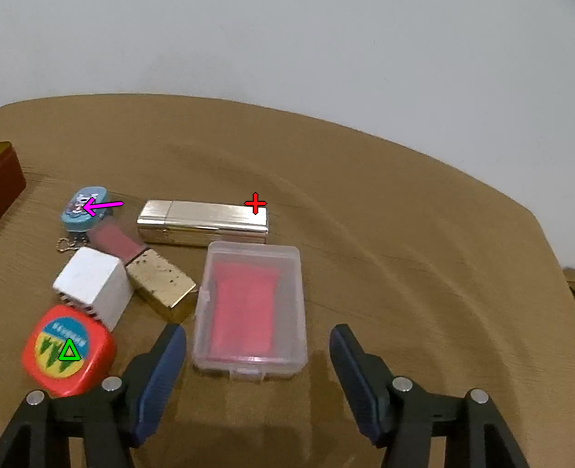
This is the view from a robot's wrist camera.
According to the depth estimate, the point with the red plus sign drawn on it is 8 inches from the camera.
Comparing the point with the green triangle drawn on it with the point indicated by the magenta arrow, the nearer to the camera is the point with the green triangle drawn on it.
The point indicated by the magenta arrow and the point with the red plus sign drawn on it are 5 inches apart.
